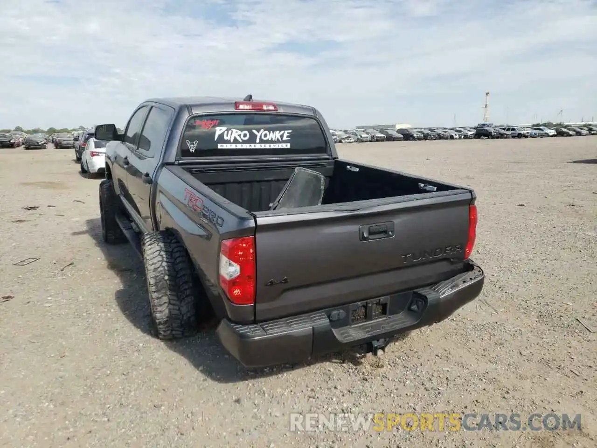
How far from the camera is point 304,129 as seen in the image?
4.76 m

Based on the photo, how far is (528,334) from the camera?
3.83 m

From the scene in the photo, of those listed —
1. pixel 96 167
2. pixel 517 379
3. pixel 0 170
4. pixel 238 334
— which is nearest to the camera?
pixel 238 334

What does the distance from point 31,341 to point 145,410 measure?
1516mm

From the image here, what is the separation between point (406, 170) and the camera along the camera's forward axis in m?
17.3

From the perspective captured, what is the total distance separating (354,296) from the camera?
2969 mm

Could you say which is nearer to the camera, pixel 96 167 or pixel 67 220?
pixel 67 220

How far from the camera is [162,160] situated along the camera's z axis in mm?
4059

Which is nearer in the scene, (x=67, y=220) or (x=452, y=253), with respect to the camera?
(x=452, y=253)

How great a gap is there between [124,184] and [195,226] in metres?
2.78

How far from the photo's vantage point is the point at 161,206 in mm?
3889

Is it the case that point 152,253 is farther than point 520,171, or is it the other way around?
point 520,171

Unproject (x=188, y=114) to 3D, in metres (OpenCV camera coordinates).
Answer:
(-1.01, -1.00, 4.11)

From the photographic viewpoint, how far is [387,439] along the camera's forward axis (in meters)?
2.68

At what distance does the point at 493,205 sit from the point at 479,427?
7360 millimetres

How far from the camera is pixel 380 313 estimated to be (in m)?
3.14

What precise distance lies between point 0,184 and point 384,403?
14.2 meters

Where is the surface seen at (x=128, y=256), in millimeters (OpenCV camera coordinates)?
(-2254, 436, 5941)

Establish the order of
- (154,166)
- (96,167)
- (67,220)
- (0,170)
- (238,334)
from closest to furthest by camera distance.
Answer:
1. (238,334)
2. (154,166)
3. (67,220)
4. (96,167)
5. (0,170)

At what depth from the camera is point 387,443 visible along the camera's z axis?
264 cm

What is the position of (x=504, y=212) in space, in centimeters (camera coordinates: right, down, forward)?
(392, -22, 852)

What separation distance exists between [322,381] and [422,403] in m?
0.70

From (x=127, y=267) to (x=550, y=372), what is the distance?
4570mm
